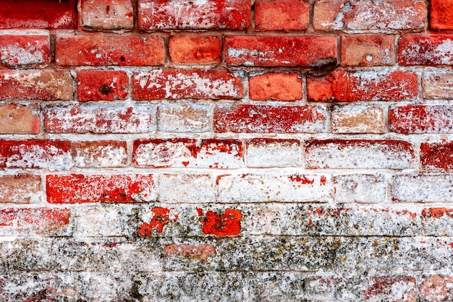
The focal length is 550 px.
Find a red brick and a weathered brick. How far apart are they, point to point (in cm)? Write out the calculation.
Red brick: at (280, 51), depth ≈ 109.0 cm
Weathered brick: at (273, 188), depth ≈ 111.1 cm
Offset across the image ≈ 27.0 cm
Depth offset = 111.1 - 109.0 = 2.1 cm
Straight-line distance = √(offset across the image² + depth offset²) = √(27.0² + 2.1²) = 27.1 cm
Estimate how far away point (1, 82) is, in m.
1.095
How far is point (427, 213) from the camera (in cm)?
110.9
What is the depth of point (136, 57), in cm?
109.3
